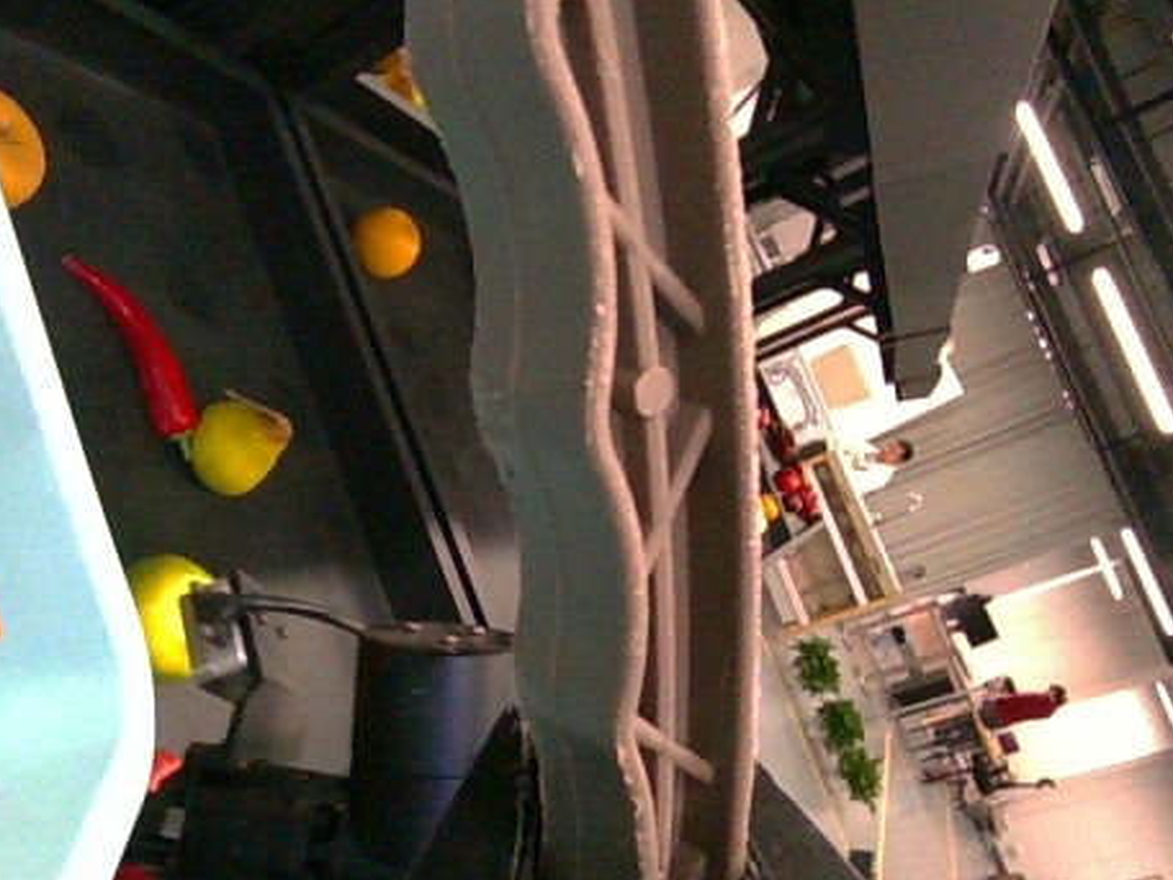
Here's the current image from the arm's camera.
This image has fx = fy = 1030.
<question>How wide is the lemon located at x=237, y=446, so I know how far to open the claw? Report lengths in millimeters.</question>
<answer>60 millimeters.</answer>
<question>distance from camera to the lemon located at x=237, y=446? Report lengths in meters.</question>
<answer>0.741 meters.</answer>
